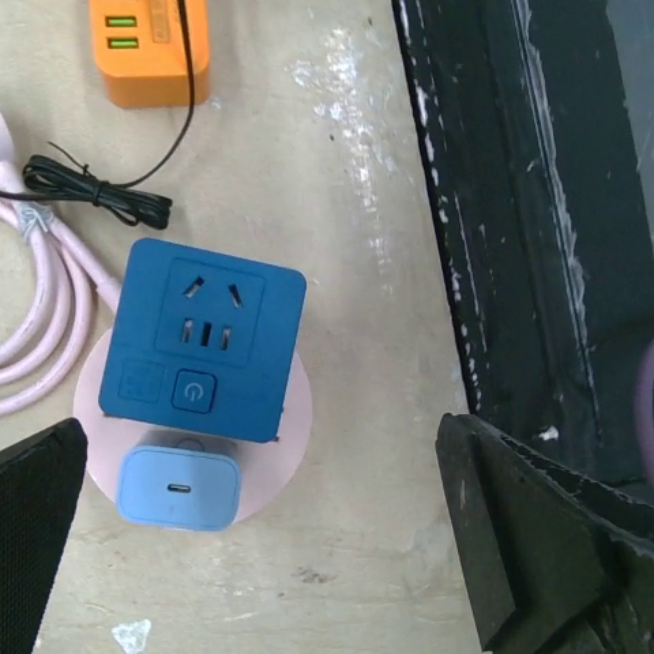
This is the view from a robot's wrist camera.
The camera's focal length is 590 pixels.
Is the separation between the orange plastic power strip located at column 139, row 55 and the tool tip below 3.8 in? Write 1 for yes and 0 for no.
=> 0
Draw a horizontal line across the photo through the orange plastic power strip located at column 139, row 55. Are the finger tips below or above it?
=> below
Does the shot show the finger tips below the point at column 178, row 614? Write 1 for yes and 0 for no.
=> 0
